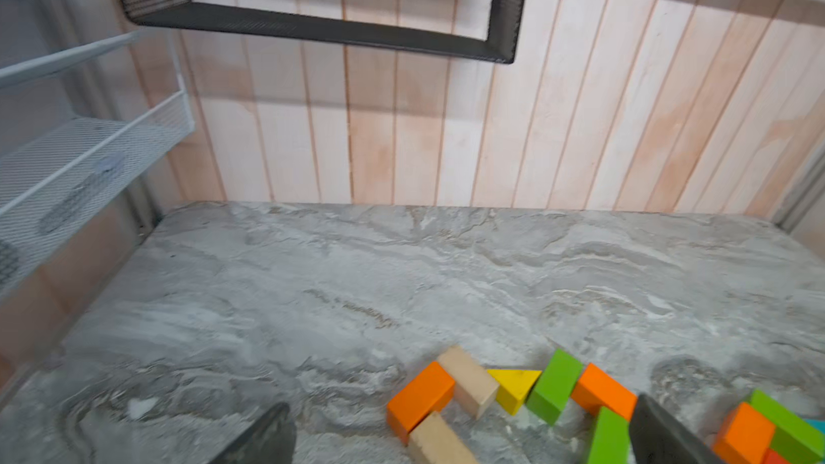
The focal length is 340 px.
Sideways, where's the orange brick at (425,396) compared to the fingertips? Answer in a sentence.
Answer: It's 3.2 cm left.
How far forward is the green block at (549,394), measured from the fingertips along where the gripper points? Tell me briefly.
Answer: About 14.9 cm, forward only.
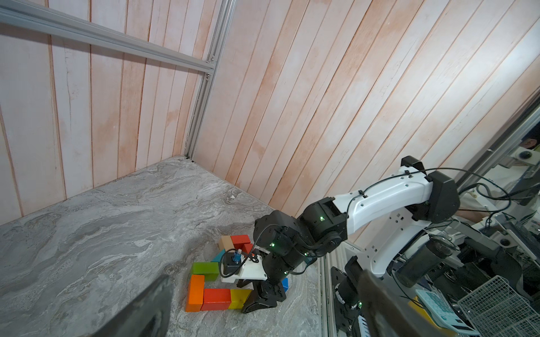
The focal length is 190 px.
Sideways, where's the green block at (203,268) compared to the fingertips? Answer in a sentence.
Answer: It's 14.4 cm left.
How far forward is the green block at (203,268), measured from the fingertips along where the gripper points? Tell me briefly.
Answer: About 23.7 cm, forward only.
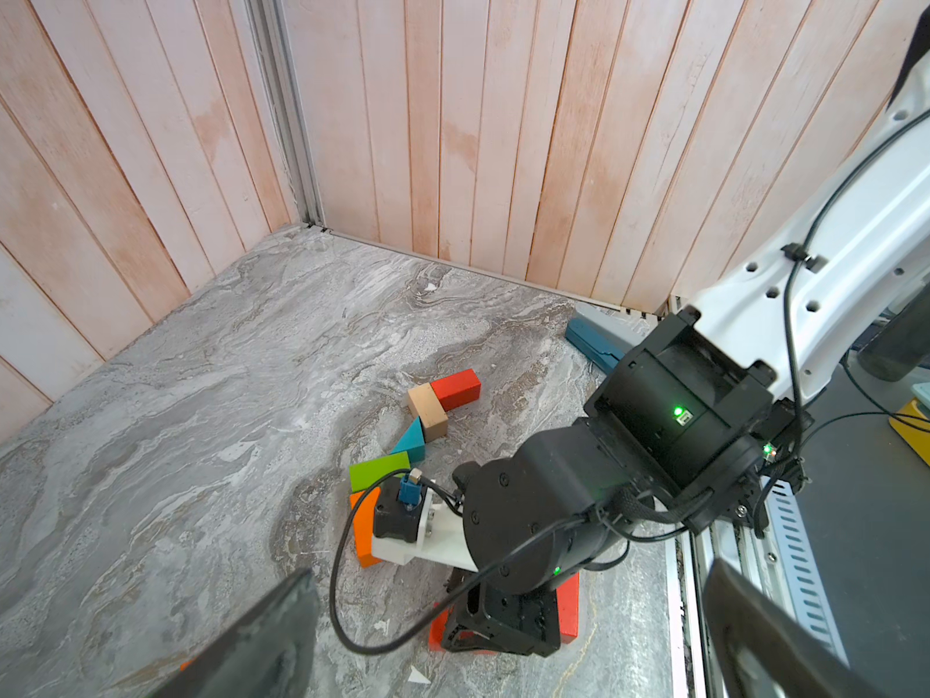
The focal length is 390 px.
Sideways, where's the red block at (456,388) compared to the fingertips? Answer in a sentence.
Answer: It's 6.7 cm left.
How far forward is the red block at (456,388), measured from the fingertips along where the gripper points? Tell me briefly.
Answer: About 36.0 cm, forward only.
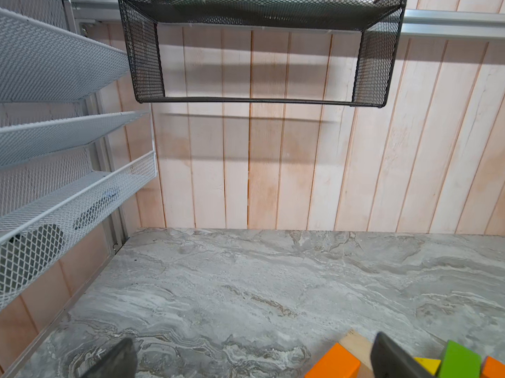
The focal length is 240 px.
Sideways, where's the green block at (461,362) compared to the fingertips? Answer in a sentence.
Answer: It's 22.1 cm right.
How far forward is the green block at (461,362), measured from the fingertips along where the gripper points? Tell me briefly.
Answer: About 9.3 cm, forward only.
